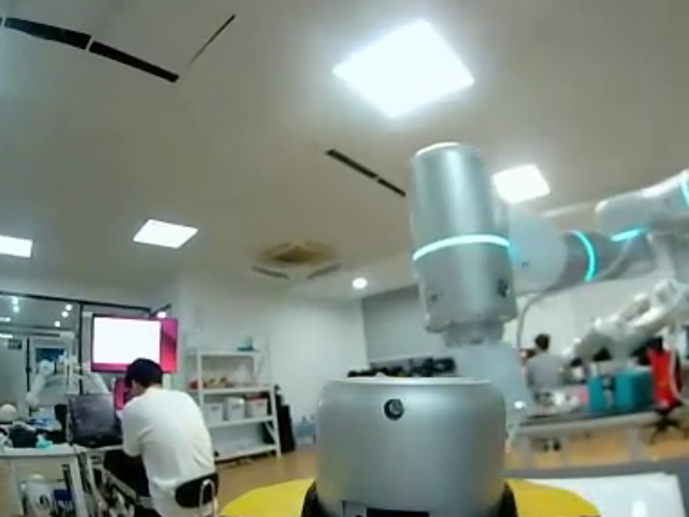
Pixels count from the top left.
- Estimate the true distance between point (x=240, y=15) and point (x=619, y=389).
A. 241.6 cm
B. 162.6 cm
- A
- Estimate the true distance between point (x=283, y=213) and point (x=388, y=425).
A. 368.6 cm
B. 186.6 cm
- A
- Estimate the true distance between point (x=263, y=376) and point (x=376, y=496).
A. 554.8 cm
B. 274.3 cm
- A
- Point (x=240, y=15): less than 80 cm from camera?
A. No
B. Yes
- A
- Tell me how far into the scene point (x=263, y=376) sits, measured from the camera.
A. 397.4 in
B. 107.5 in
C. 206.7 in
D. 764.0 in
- C
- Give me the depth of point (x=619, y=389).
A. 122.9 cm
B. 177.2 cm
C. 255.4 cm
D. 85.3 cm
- A
